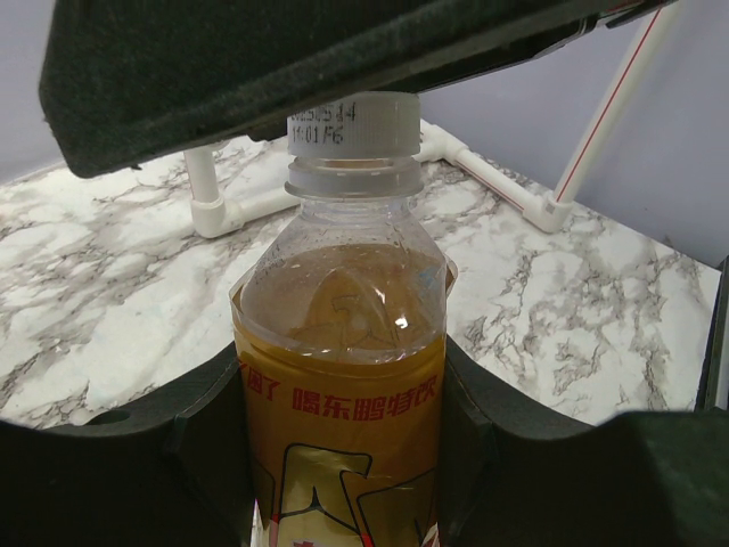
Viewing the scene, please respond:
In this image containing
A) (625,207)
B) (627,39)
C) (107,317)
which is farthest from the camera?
(625,207)

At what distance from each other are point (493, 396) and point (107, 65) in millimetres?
83

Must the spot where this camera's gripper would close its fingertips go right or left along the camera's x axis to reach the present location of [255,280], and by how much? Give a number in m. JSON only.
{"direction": "left", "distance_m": 0.019}

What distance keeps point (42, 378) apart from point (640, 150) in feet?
2.38

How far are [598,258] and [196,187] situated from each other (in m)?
0.48

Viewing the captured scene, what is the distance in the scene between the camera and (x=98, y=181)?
520 millimetres

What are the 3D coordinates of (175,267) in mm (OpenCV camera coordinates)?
(-193, -12, 448)

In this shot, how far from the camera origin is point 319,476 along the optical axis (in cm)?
9.9

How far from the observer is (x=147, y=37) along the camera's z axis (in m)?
0.05

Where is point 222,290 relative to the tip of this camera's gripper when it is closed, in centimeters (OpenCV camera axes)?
(-13.6, -0.8, 28.8)

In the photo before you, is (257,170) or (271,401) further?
(257,170)

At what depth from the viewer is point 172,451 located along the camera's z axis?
0.07 metres

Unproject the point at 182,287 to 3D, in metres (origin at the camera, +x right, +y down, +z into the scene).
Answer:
(-0.180, 0.008, 0.432)

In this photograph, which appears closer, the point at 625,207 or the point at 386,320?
the point at 386,320

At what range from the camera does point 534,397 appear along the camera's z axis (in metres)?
0.41

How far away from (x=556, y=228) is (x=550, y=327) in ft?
0.53

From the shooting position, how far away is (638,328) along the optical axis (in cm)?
48.6

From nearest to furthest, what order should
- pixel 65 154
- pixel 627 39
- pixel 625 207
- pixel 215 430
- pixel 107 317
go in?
pixel 65 154 → pixel 215 430 → pixel 107 317 → pixel 627 39 → pixel 625 207

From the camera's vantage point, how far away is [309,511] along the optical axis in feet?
0.34

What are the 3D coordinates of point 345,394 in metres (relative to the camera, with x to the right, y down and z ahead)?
(-0.005, 0.023, 0.091)

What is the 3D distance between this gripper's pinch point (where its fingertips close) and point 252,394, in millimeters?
51

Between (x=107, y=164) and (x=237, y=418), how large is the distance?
6.5cm

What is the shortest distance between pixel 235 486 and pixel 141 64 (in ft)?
0.29

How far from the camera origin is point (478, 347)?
436 millimetres

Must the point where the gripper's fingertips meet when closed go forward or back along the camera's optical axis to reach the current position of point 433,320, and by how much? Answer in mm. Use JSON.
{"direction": "back", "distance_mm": 50}

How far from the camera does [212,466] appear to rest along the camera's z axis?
88 mm

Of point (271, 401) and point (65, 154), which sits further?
point (271, 401)
